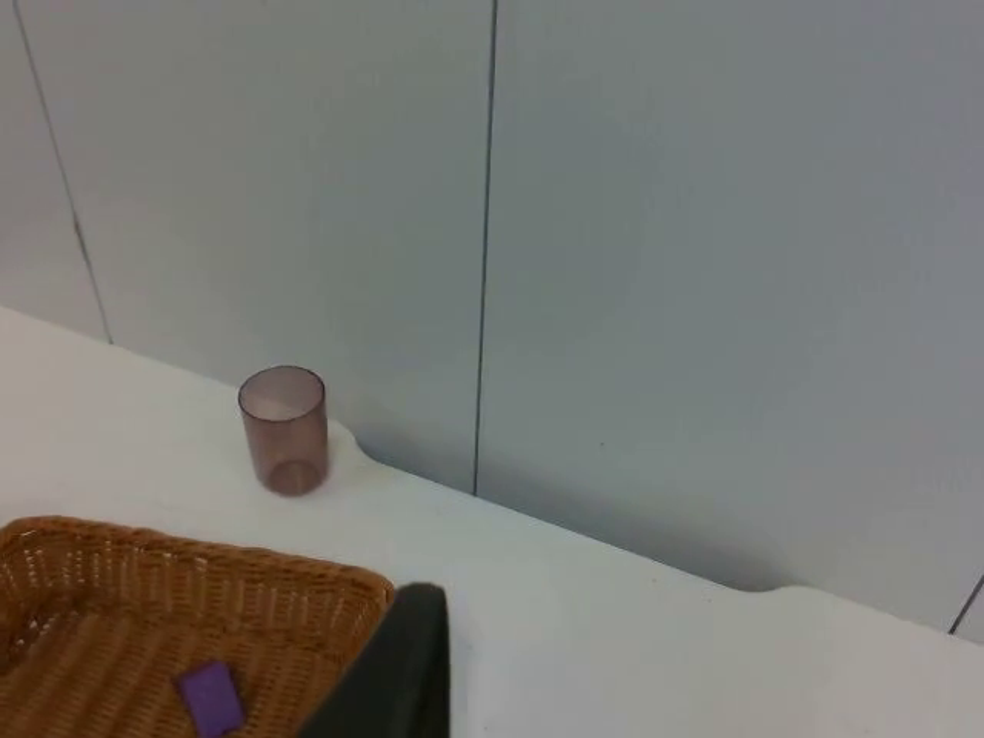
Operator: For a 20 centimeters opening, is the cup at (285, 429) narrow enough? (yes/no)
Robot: Yes.
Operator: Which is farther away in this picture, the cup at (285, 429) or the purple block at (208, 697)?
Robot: The cup.
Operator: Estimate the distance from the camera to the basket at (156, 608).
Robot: 69.5 centimeters.
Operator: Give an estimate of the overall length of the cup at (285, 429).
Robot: 11.1 centimeters.
